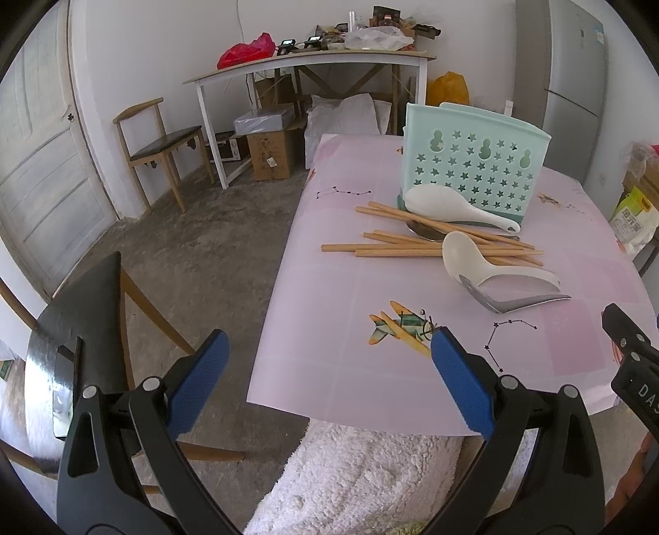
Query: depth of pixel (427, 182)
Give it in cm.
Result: About 26.9 centimeters
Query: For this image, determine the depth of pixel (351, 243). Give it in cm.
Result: About 27.4 centimeters
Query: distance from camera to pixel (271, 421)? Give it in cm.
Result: About 54.4 centimeters
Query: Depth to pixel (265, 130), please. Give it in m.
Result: About 1.207 meters
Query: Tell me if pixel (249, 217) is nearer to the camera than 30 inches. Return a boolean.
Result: False
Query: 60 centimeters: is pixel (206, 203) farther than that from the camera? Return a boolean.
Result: True
